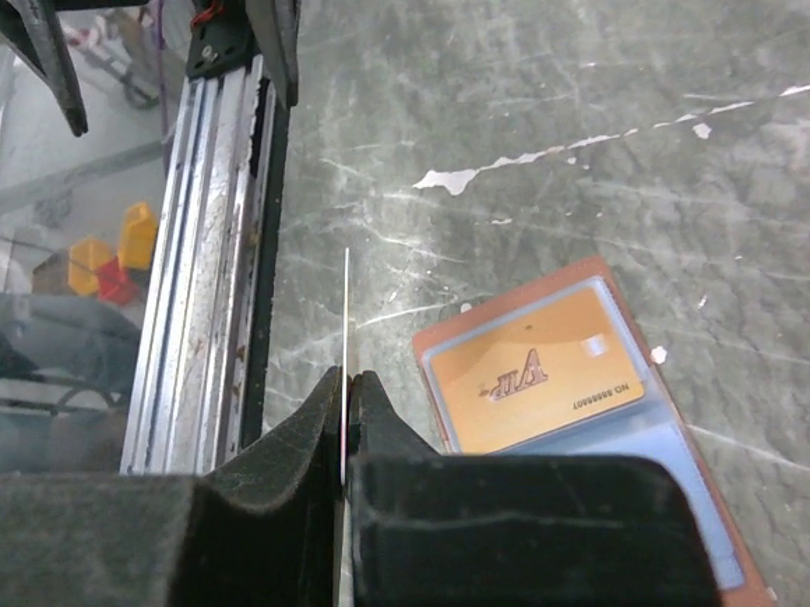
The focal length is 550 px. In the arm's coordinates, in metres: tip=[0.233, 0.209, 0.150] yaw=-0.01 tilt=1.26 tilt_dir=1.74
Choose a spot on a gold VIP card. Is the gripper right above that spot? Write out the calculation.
Gold VIP card: at (550, 367)
Where the gripper would land: (497, 429)
Offset right in the image ≈ 0.027 m
Offset up in the image ≈ 0.026 m
Image right, in the arm's axes = (cos(yaw), sin(yaw)) = (cos(-0.01), sin(-0.01)) = (1.000, -0.010)
Image up, in the arm's axes = (-sin(yaw), cos(yaw)) = (0.010, 1.000)
Move = offset right * image right + offset up * image up = 0.027 * (1.000, -0.010) + 0.026 * (0.010, 1.000) = (0.027, 0.026) m
Goal = tip + move = (0.233, 0.209) + (0.027, 0.026) = (0.260, 0.235) m
Distance to move = sqrt(0.027^2 + 0.026^2) = 0.037 m
Lined up (within 0.02 m)? 0.037 >= 0.02, so no
